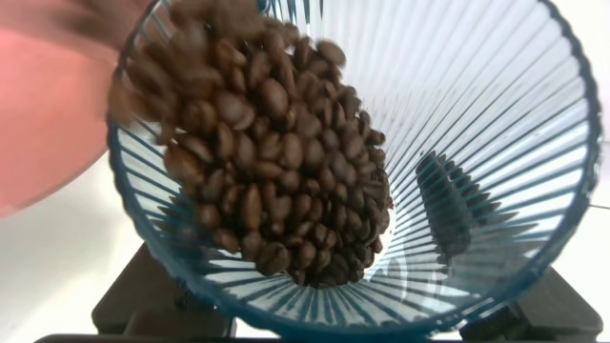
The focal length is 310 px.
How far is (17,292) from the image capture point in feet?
0.525

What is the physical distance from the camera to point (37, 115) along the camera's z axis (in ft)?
0.364

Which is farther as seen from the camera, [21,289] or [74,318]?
[74,318]

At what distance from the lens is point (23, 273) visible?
0.161 m

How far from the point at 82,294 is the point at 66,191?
0.074m

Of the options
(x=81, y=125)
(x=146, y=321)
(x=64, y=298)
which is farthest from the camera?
(x=64, y=298)

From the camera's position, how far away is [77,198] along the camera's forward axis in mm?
187

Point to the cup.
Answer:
(457,143)

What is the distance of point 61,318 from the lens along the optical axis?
190mm

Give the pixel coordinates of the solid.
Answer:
(267, 163)

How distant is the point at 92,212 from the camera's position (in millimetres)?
201

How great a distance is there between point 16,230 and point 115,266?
3.45 inches

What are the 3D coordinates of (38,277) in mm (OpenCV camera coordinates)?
(-147, 57, 170)

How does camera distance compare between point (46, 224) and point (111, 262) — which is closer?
point (46, 224)

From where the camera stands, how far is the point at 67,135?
110 millimetres

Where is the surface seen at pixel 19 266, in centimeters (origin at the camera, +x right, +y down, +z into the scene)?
(-14.7, 4.7, 15.9)

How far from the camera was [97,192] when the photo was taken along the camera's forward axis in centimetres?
20.3

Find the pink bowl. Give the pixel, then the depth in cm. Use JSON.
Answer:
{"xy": [48, 105], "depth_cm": 11.3}

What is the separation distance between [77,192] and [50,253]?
0.121 ft
